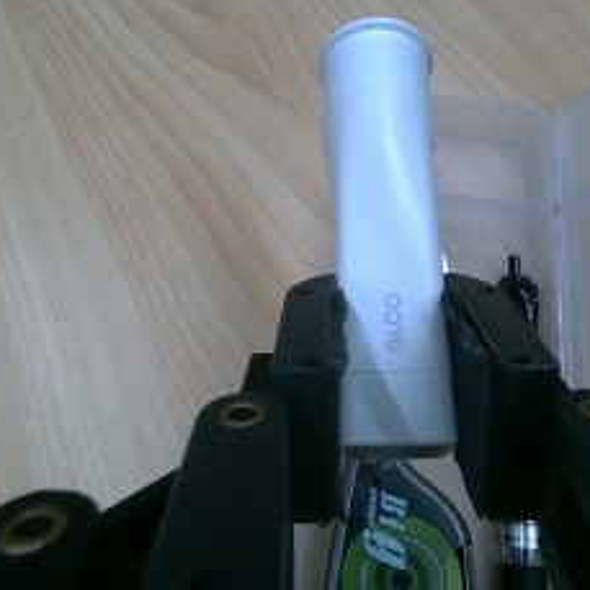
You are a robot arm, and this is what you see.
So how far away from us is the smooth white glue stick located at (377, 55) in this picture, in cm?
roughly 9.7cm
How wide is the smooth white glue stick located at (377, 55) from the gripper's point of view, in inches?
roughly 0.6in
